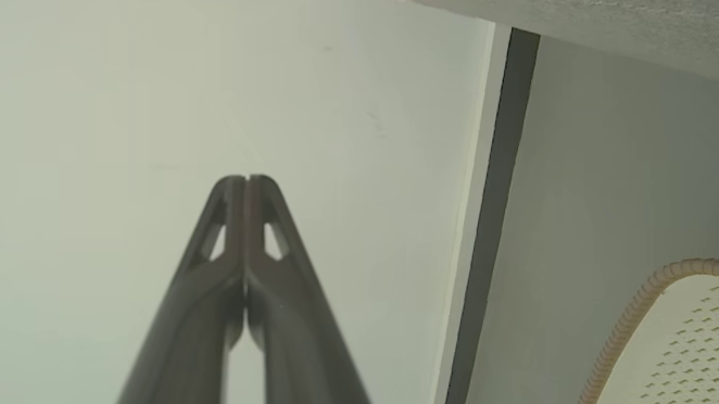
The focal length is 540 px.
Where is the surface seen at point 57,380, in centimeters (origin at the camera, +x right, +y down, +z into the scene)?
(-44.1, 26.5, 71.8)

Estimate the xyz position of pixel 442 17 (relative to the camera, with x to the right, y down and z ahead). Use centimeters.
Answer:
(9.5, -21.7, 63.2)

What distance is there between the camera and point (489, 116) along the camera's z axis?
27.75 inches

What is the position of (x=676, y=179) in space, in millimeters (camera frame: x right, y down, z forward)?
(299, -22, 554)

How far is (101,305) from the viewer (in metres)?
0.685

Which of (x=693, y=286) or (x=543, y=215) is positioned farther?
(x=543, y=215)

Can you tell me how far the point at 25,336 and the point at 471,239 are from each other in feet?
2.113

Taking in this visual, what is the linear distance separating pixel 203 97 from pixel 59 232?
259mm

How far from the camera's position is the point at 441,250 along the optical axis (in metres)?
0.800

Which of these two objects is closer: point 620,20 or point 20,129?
point 620,20

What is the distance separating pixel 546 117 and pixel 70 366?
0.736 meters

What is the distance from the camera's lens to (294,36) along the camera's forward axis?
0.595m

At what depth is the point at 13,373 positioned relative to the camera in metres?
0.691

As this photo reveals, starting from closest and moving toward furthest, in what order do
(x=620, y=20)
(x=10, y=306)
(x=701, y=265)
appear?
(x=620, y=20) → (x=701, y=265) → (x=10, y=306)

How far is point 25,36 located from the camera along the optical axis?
0.508 meters

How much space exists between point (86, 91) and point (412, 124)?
0.399m

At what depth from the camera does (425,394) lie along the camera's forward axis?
93.9 cm

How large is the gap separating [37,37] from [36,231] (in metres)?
0.246

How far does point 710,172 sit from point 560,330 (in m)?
0.296

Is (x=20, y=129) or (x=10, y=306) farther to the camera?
(x=10, y=306)

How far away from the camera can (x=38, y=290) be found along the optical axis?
64.6 cm

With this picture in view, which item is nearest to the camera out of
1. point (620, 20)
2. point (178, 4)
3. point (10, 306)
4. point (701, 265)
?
point (620, 20)

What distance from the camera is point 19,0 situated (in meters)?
0.491
